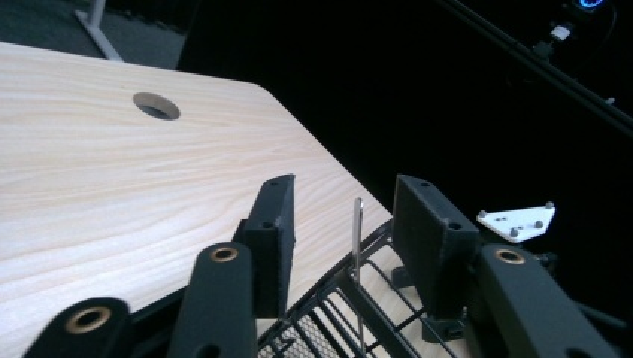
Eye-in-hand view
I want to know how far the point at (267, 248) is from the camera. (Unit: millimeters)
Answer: 73 mm
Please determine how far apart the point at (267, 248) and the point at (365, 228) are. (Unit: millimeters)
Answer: 359 mm
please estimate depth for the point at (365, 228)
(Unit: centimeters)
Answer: 42.1 cm
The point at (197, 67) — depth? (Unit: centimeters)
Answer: 149.8 cm
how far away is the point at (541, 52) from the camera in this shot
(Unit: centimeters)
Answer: 97.7 cm
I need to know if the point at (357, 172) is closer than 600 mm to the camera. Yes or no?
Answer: no
